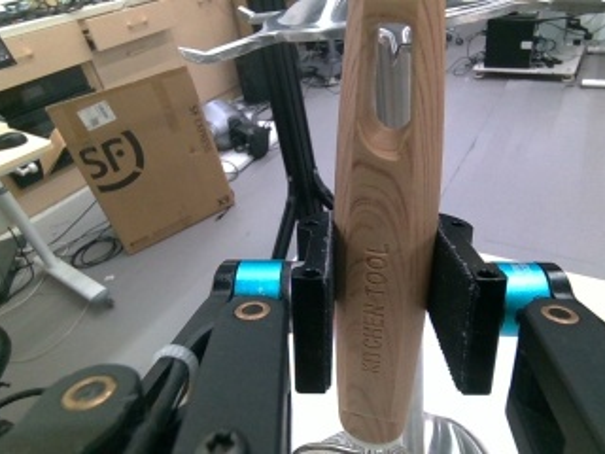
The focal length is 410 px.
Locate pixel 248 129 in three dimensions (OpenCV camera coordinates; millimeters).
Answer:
(-289, -534, 2287)

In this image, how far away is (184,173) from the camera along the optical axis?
180.8cm

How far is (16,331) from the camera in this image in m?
1.574

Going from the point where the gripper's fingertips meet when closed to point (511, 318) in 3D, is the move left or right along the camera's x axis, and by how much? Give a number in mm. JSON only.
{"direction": "right", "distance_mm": 22}

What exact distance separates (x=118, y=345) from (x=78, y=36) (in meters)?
1.712

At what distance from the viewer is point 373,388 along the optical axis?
0.379 ft

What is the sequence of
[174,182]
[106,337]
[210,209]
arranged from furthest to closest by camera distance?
1. [210,209]
2. [174,182]
3. [106,337]

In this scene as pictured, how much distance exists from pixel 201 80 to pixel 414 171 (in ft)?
9.888

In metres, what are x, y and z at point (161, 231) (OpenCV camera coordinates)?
(-0.614, 0.021, 1.870)

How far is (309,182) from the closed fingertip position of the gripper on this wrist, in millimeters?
1293

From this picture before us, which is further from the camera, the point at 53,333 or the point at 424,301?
the point at 53,333

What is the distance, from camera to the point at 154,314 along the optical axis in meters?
1.505

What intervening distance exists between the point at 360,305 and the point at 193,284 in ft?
5.122

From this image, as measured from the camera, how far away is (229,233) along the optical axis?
1.828 metres

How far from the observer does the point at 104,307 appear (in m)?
1.587

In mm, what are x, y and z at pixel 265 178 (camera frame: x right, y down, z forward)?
(-186, -251, 2164)

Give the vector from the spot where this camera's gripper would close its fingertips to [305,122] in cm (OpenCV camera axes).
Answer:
(-0.9, -33.6, 117.7)

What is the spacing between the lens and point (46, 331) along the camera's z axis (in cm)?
154.3

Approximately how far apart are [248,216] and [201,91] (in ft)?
4.498

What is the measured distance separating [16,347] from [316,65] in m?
2.812

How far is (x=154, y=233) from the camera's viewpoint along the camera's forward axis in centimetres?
185.2

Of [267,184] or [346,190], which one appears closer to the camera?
[346,190]

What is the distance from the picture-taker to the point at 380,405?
4.64 inches

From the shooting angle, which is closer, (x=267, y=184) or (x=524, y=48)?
(x=267, y=184)

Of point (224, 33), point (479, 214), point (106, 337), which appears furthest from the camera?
point (224, 33)

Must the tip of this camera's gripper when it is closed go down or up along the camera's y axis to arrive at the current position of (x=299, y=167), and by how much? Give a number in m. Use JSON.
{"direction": "up", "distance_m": 0.201}

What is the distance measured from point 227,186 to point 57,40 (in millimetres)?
1188
